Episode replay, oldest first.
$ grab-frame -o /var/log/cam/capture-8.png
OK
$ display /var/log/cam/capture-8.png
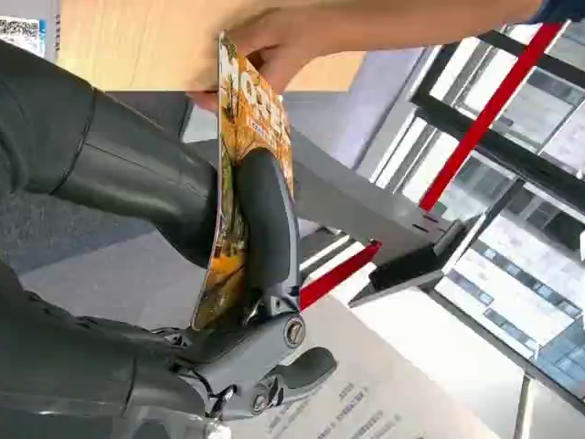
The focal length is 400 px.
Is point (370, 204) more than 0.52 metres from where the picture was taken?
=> yes
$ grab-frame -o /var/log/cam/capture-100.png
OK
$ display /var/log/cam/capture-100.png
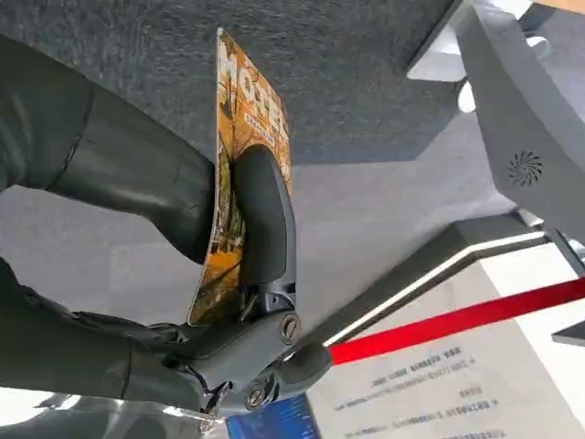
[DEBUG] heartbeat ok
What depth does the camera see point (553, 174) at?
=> 1.07 metres
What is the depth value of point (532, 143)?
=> 1.10 metres
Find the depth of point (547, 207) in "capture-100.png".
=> 1.10 metres
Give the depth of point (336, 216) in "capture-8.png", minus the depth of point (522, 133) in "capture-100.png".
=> 0.22 metres
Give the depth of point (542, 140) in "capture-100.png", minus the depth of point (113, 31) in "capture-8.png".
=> 0.82 metres
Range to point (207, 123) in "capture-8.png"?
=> 1.55 metres
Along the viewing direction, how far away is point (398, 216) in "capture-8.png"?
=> 1.24 metres
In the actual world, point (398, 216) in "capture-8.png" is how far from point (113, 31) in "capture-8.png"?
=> 1.08 metres
